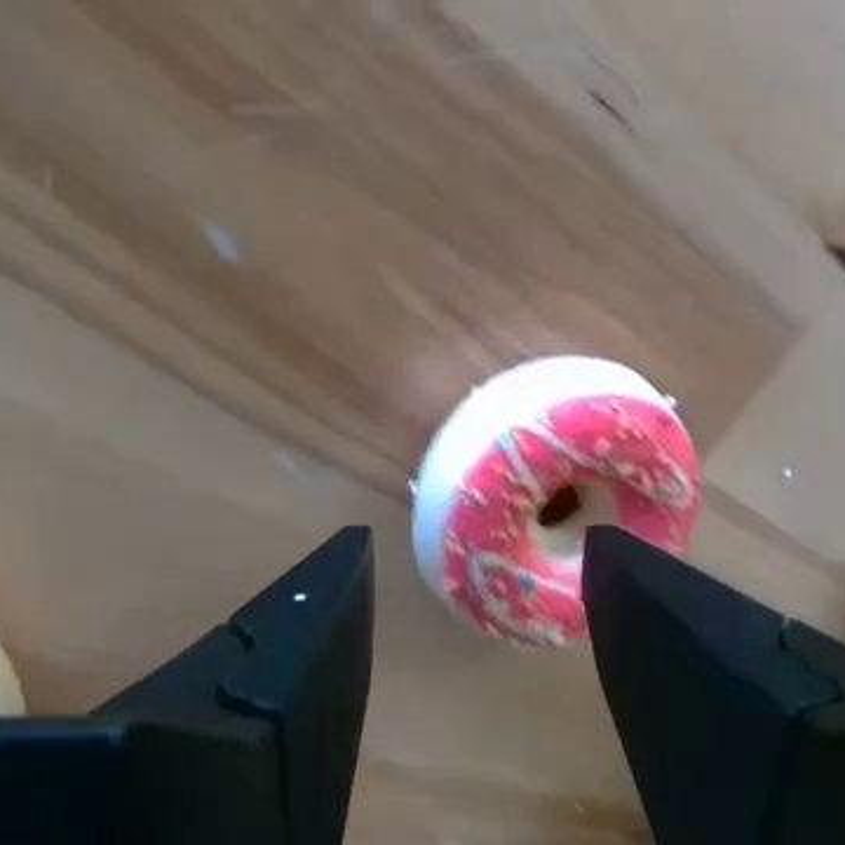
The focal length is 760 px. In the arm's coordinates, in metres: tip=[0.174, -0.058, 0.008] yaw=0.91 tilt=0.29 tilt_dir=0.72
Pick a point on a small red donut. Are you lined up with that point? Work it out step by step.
Small red donut: pixel (559, 529)
Where the gripper would land: (482, 536)
Error right in the picture ≈ 0.016 m
Error up in the picture ≈ -0.006 m
Picture right, in the arm's axes = (cos(yaw), sin(yaw)) = (cos(0.91), sin(0.91)) = (0.614, 0.790)
Picture up, in the arm's axes = (-sin(yaw), cos(yaw)) = (-0.790, 0.614)
Move = error right × picture right + error up × picture up = 0.016 × (0.614, 0.790) + (-0.006) × (-0.790, 0.614) = (0.015, 0.009) m
Goal = tip + move = (0.174, -0.058) + (0.015, 0.009) = (0.189, -0.049) m
Length of the move = √(0.015² + 0.009²) = 0.017 m
Lined up (within 0.02 m)? 0.017 < 0.02, so yes
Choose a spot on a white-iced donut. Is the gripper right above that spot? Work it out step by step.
White-iced donut: pixel (463, 456)
Where the gripper would land: (482, 536)
Error right in the picture ≈ -0.002 m
Error up in the picture ≈ 0.010 m
Picture right, in the arm's axes = (cos(yaw), sin(yaw)) = (cos(0.91), sin(0.91)) = (0.614, 0.790)
Picture up, in the arm's axes = (-sin(yaw), cos(yaw)) = (-0.790, 0.614)
Move = error right × picture right + error up × picture up = -0.002 × (0.614, 0.790) + 0.010 × (-0.790, 0.614) = (-0.009, 0.005) m
Goal = tip + move = (0.174, -0.058) + (-0.009, 0.005) = (0.165, -0.053) m
Length of the move = √((-0.009)² + 0.005²) = 0.010 m
Lined up (within 0.02 m)? 0.010 < 0.02, so yes
